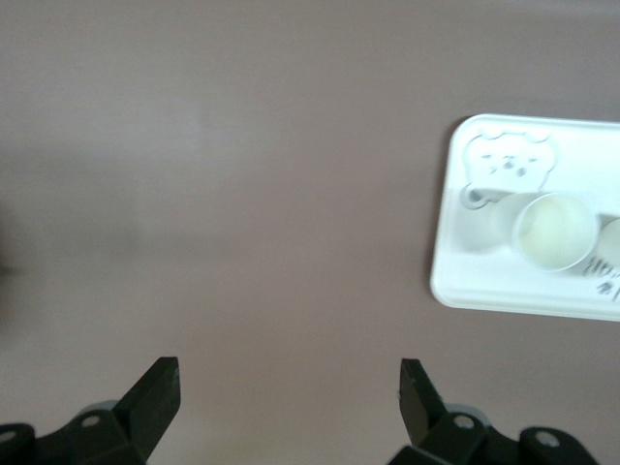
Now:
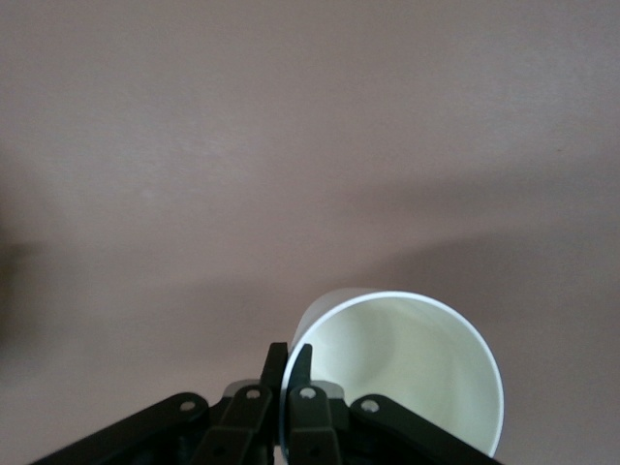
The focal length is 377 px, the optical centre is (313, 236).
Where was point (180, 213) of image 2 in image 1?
[115, 272]
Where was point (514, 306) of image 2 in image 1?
[322, 377]
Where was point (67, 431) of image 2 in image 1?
[18, 392]
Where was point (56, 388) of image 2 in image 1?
[16, 364]
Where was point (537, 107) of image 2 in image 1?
[354, 257]
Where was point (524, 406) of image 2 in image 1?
[320, 440]
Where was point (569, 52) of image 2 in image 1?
[379, 228]
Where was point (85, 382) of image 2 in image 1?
[36, 363]
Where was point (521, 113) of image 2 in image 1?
[343, 259]
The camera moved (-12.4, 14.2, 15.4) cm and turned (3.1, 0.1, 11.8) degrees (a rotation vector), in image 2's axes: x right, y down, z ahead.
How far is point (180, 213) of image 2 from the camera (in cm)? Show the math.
Match in image 1: (115, 272)
Lens distortion: small
Corrected for the turn = (115, 272) rotated by (-3.1, -0.1, -11.8) degrees = (126, 333)
Shift in y = 333 − 213 = 120 px
Pixels from centre = 333 − 236 = 97 px
Depth = (focal length × move down − pixels from centre × move ahead) / shift = (377 × 14.2 − 97 × 15.4) / 120 = (5353.4 − 1493.8) / 120 = 3859.6 / 120 = 32.2 cm
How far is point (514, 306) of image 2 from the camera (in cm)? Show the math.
Match in image 1: (322, 377)
Lens distortion: small
Corrected for the turn = (322, 377) rotated by (-3.1, -0.1, -11.8) degrees = (353, 396)
Shift in x = 353 − 514 = -161 px
Pixels from centre = 353 − 313 = 40 px
Depth = (focal length × move right − pixels from centre × move ahead) / shift = (377 × (-12.4) − 40 × 15.4) / (-161) = (-4674.8 − 616) / (-161) = -5290.8 / (-161) = 32.9 cm
